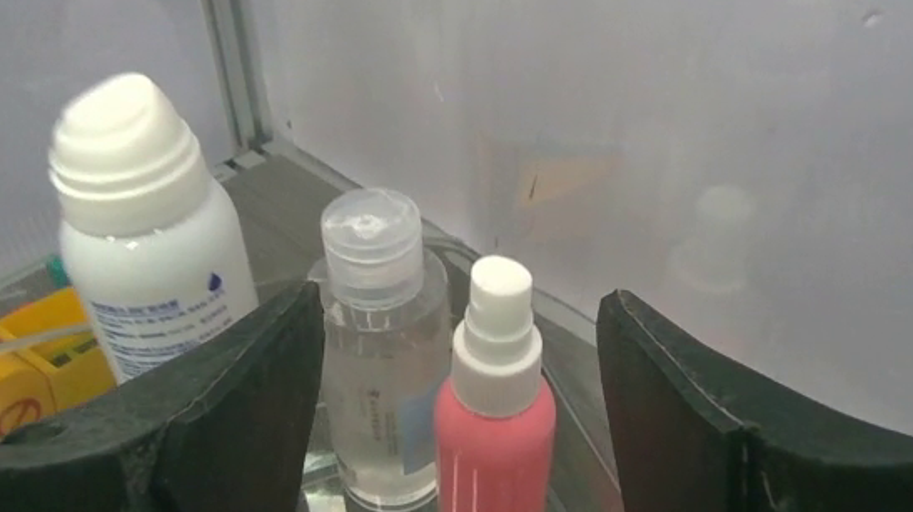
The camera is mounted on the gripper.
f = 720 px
### If your gaze crosses the photo side to side and lands on the white bottle seen at [149, 232] later than the lid seen at [369, 224], which edge is it heading toward, right or left?
Left

### Looking at this photo, which side of the white bottle seen at [149, 232] holds the lid seen at [369, 224], right or left?
Right

